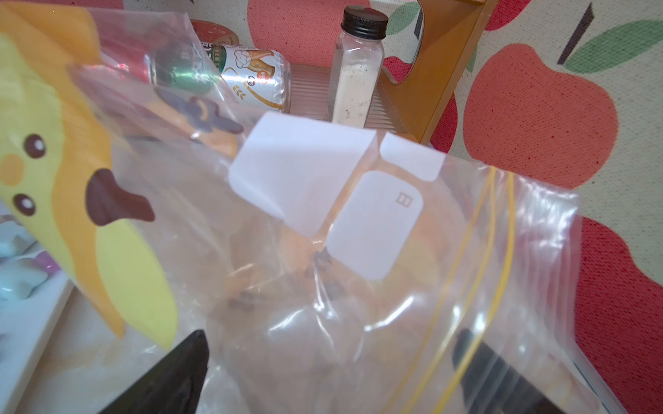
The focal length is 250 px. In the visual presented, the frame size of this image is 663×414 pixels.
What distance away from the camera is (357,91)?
0.858ft

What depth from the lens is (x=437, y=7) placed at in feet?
0.883

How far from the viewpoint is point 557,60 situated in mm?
262

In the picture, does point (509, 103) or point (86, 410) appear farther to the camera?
point (509, 103)

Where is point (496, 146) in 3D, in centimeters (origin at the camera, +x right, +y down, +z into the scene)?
(21.5, -7.4, 33.1)

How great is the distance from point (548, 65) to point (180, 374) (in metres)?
0.390

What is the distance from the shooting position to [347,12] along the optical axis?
22.2 centimetres

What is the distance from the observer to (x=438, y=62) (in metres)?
0.270

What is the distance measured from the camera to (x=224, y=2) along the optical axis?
0.346m

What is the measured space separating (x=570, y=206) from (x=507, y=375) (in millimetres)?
260

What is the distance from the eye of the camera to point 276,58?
0.238 metres

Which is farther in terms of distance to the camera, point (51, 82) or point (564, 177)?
point (564, 177)

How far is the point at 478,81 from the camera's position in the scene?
35.8cm

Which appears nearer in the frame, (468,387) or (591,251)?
(468,387)

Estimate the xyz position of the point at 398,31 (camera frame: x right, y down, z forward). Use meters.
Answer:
(0.112, -0.275, 0.419)

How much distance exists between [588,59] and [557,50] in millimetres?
34

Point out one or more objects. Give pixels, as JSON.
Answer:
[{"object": "clear ziploc bag", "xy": [356, 296]}]

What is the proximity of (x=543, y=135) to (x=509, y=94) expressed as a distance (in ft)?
0.224
